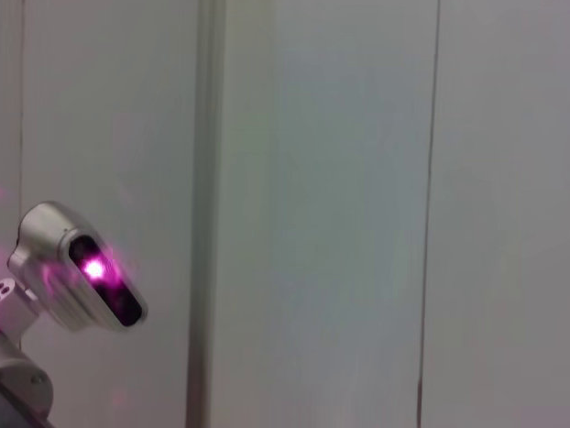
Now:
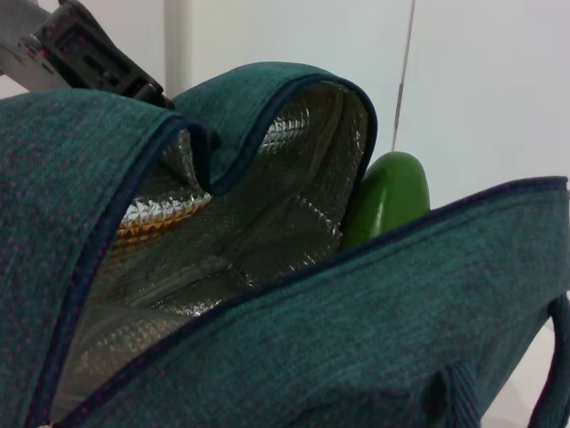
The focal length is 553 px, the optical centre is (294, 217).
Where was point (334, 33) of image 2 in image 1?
[354, 324]
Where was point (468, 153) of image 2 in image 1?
out of view
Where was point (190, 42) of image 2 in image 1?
[218, 292]
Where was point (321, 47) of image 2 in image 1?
[342, 334]
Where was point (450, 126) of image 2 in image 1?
out of view
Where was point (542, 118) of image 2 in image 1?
out of view
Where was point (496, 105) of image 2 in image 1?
out of view
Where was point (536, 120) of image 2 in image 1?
out of view
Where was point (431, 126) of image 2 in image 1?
out of view
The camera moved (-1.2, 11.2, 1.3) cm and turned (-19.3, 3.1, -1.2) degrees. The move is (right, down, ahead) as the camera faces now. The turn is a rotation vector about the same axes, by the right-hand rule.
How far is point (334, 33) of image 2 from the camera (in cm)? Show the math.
In image 1: (354, 324)
Lens distortion: small
Without the rotation = (354, 324) rotated by (19.3, -3.1, 1.2) degrees = (323, 137)
Parallax in y = 137 - 33 = 104 px
Pixels from centre = 137 - 217 = -80 px
Depth = (focal length * move down - pixels from centre * move ahead) / parallax = (553 * 11.2 - (-80) * 1.3) / 104 = (6193.6 - (-104)) / 104 = 6297.6 / 104 = 60.6 cm
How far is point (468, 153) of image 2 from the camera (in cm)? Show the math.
In image 1: out of view, so can't triangulate
Estimated depth: about 46.7 cm
